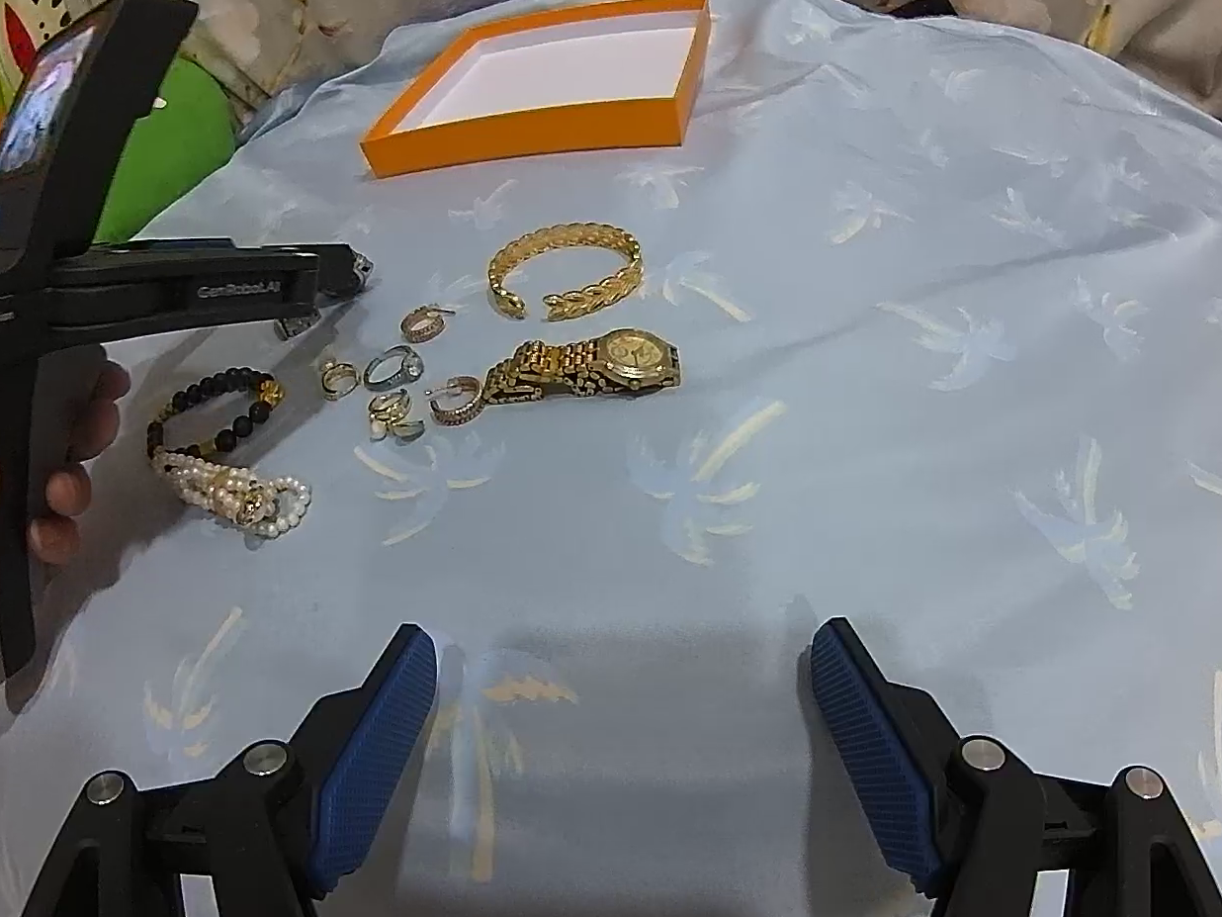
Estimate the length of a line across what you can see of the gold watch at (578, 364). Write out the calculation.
Real size ~ 5.7 cm
Opposite edges: (490, 371), (678, 358)
Size in pixels = sqrt((678 - 490)**2 + (371 - 358)**2) = 188 px
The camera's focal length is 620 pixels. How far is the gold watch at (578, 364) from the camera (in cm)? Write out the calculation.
Depth = focal length * real size / size in pixels = 620 * 5.7 / 188 = 18.8 cm
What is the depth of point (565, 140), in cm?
30.9
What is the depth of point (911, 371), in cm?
17.0
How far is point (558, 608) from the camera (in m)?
0.14
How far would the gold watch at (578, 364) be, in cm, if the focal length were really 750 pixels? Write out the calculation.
Depth = focal length * real size / size in pixels = 750 * 5.7 / 188 = 22.7 cm
